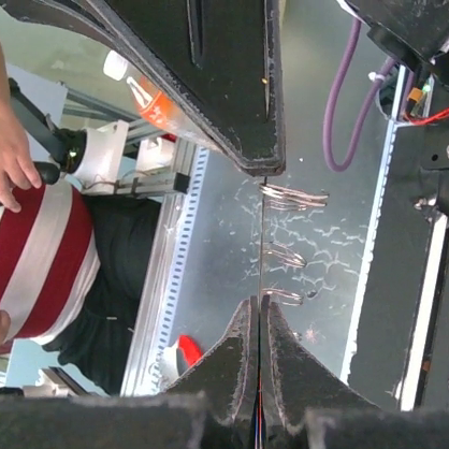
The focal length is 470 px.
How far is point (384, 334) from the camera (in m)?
0.418
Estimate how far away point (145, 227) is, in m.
0.862
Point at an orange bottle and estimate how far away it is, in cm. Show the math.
Position in the image: (158, 110)
Edge pixels: (105, 62), (195, 143)
Span in pixels = √((195 - 105)² + (143 - 62)²) = 121 px
Physical span ≈ 13.9 cm
Distance = focal length · physical span / span in pixels = 470 · 13.9 / 121 = 54.0 cm
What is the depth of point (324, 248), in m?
0.493
